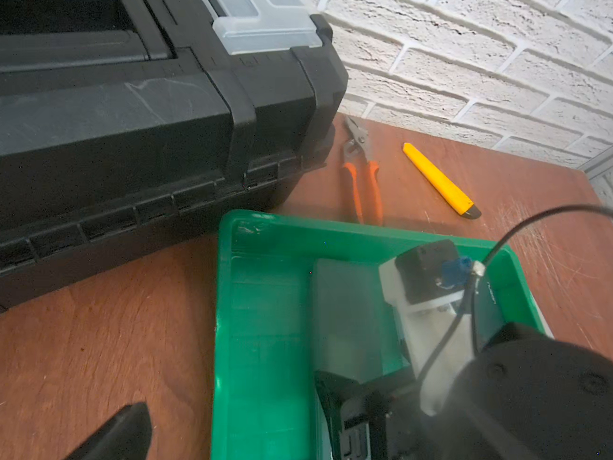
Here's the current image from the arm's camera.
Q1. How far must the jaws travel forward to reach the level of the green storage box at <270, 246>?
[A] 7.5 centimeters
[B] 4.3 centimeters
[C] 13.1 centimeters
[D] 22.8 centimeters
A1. D

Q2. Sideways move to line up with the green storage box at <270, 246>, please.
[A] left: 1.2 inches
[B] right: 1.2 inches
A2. A

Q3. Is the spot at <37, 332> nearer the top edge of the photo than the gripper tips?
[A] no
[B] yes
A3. B

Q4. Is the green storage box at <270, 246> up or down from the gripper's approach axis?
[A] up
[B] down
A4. B

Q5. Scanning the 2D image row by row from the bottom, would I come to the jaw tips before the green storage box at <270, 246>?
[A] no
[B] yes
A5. B

